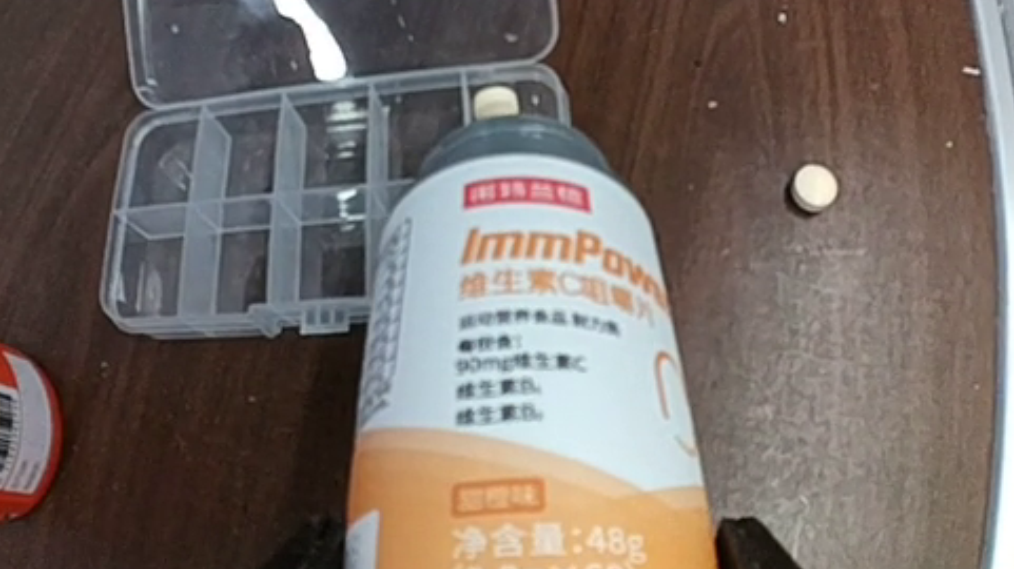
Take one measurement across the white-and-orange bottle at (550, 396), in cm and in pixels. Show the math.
True size ≈ 4.5 cm
Opposite edges: (359, 396), (686, 396)
Apparent size = 686 - 359 = 327 px
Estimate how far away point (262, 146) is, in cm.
19.1
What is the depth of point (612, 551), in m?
0.069
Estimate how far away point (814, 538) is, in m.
0.148
